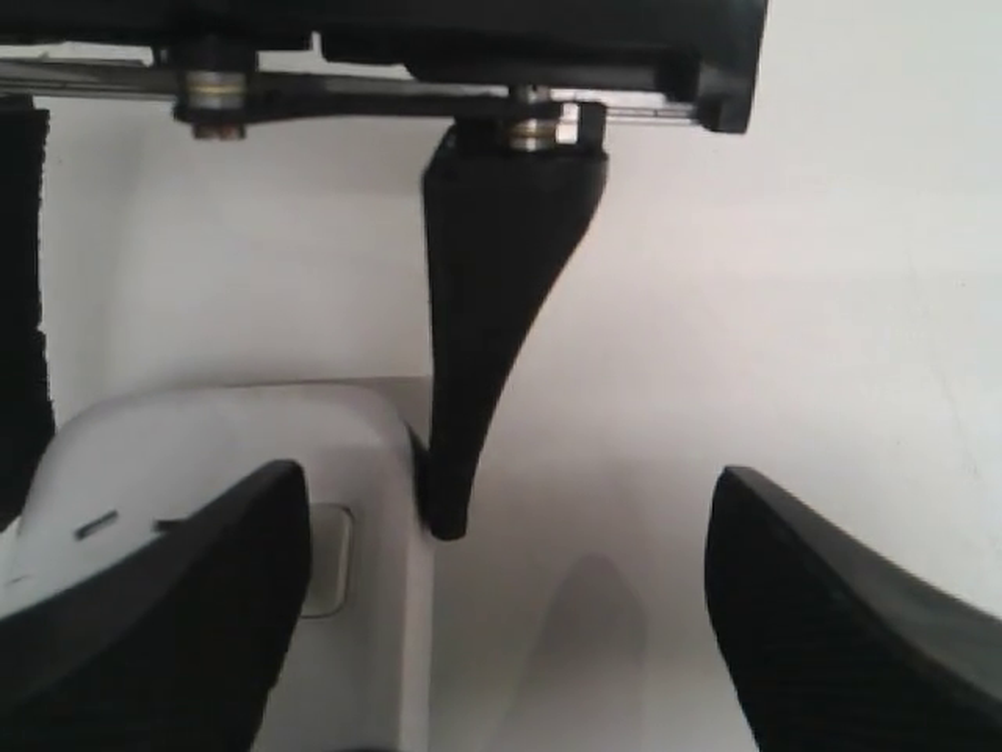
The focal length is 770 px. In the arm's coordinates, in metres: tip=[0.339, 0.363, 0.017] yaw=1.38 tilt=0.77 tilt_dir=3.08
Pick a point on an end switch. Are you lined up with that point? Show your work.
End switch: pixel (331, 561)
Where the gripper would land, going straight down: (524, 580)
Error right in the image ≈ -0.031 m
Error up in the image ≈ 0.000 m
Image right, in the arm's axes = (cos(yaw), sin(yaw)) = (cos(1.38), sin(1.38)) = (0.190, 0.982)
Image up, in the arm's axes = (-sin(yaw), cos(yaw)) = (-0.982, 0.190)
Move = error right × image right + error up × image up = -0.031 × (0.190, 0.982) + 0.000 × (-0.982, 0.190) = (-0.006, -0.030) m
Target = tip + move = (0.339, 0.363) + (-0.006, -0.030) = (0.333, 0.333) m
Distance to move = √((-0.006)² + (-0.030)²) = 0.031 m
Lined up (within 0.02 m)? 0.031 ≥ 0.02, so no
